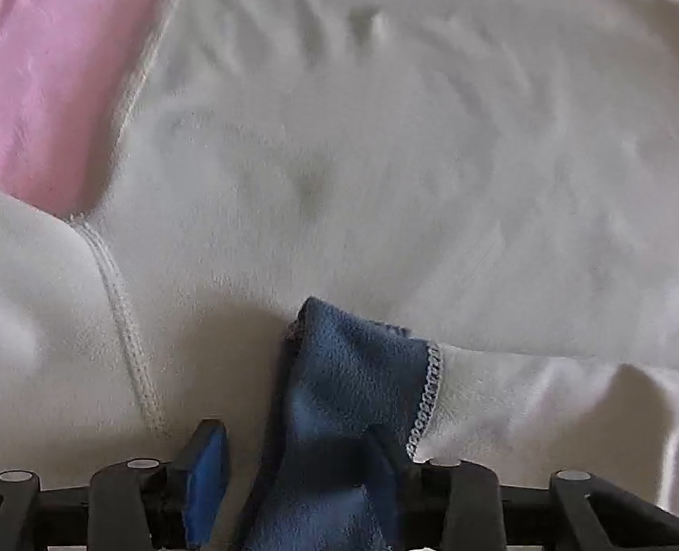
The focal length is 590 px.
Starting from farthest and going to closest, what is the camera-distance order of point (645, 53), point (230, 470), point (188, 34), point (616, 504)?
point (645, 53)
point (188, 34)
point (230, 470)
point (616, 504)

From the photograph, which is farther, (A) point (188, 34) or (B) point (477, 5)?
(B) point (477, 5)

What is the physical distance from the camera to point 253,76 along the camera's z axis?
22.0 cm

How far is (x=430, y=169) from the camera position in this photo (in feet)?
0.736

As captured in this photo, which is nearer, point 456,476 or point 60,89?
point 456,476

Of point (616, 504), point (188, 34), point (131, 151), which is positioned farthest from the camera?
point (188, 34)

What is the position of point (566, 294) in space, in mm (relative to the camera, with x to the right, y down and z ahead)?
(88, 7, 217)

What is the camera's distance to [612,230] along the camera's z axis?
247mm

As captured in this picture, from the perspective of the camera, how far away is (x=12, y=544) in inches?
2.57

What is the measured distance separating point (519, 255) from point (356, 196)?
0.219 ft

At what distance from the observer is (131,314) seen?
155mm

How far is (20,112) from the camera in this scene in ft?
0.601

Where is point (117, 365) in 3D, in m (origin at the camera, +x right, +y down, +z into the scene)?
(-0.059, 0.024, 0.148)

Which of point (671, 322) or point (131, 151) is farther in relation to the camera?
point (671, 322)

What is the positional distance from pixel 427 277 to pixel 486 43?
15.6cm

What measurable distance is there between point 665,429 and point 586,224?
0.094 m

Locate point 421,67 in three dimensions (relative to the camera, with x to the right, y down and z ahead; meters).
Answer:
(0.038, -0.094, 0.256)

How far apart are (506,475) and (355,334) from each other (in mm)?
66

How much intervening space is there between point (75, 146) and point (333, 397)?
0.120 meters

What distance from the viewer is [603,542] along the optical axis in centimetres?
7.0

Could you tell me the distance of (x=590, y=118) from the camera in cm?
28.5

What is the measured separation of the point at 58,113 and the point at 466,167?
0.516ft

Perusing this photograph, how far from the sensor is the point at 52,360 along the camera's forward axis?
0.140 m
